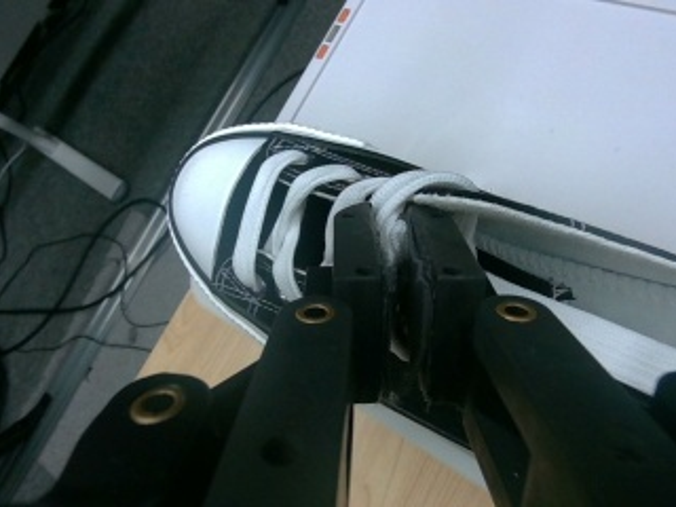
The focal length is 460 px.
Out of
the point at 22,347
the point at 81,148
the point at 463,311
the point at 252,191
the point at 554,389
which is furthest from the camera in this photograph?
the point at 81,148

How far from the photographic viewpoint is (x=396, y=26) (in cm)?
26.4

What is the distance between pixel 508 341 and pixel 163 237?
142.2cm

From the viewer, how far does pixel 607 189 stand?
0.654 ft

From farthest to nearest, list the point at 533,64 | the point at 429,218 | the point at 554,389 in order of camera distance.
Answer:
1. the point at 533,64
2. the point at 429,218
3. the point at 554,389

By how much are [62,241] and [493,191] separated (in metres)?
1.619

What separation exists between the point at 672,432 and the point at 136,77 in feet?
6.032

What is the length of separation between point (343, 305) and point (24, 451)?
1.652 m

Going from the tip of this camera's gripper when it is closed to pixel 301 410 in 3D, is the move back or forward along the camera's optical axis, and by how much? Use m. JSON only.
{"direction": "back", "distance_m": 0.048}

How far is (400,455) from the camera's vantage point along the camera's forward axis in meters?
0.361

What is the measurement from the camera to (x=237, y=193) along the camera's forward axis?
6.41 inches

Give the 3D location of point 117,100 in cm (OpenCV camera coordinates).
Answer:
(-76.1, -53.0, 161.6)

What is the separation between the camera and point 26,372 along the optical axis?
1.420 meters

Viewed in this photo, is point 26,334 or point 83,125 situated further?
point 83,125

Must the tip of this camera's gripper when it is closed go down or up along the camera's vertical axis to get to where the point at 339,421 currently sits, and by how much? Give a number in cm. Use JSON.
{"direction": "down", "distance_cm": 2.6}

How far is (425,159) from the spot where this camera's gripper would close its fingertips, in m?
0.139

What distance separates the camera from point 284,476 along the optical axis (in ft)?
0.166

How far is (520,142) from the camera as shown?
0.219 metres

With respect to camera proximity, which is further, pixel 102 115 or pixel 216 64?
pixel 102 115

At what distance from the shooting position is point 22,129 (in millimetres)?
1524

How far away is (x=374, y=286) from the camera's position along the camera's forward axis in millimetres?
85

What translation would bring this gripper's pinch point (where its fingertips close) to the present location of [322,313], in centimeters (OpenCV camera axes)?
(-1.3, 1.5, -2.6)

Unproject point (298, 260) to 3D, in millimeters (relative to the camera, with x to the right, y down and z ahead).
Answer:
(-13, 2, 155)

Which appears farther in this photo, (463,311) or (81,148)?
(81,148)

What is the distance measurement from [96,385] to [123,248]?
405 mm

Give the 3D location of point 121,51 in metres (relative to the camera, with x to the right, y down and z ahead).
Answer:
(-0.776, -0.727, 1.678)
